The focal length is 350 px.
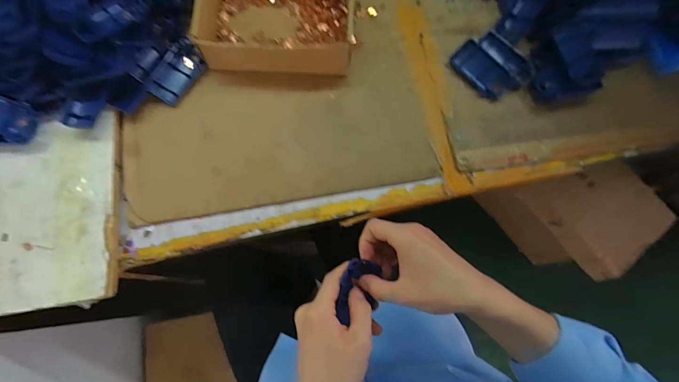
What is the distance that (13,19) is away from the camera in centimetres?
40.7

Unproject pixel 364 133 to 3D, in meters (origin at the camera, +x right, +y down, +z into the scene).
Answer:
(0.036, -0.081, 0.497)

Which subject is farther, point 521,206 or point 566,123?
point 521,206

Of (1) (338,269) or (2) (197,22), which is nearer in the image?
(1) (338,269)

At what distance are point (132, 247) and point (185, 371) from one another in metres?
0.454

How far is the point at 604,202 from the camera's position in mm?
887

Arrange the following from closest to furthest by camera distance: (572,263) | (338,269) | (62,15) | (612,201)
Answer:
(338,269) < (62,15) < (612,201) < (572,263)

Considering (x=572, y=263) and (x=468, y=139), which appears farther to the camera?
(x=572, y=263)

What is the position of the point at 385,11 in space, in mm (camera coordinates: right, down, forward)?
(71, -276, 538)

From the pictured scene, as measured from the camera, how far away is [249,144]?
50.1cm

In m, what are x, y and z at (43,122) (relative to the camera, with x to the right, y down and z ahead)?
(-0.396, -0.092, 0.468)

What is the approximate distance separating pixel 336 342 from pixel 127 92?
1.422 feet

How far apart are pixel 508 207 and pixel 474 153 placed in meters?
0.820

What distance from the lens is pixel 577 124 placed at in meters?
0.473

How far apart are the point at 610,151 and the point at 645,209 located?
0.490 meters

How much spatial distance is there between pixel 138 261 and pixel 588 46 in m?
0.675

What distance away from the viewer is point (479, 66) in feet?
1.670

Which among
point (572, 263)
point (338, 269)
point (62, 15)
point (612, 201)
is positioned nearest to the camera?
point (338, 269)

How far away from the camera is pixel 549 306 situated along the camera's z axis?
4.205ft

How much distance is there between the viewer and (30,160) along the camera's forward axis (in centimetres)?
46.0

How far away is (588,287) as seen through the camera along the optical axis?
1069mm

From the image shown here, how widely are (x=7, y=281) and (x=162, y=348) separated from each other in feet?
1.430

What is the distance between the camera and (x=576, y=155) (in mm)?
479
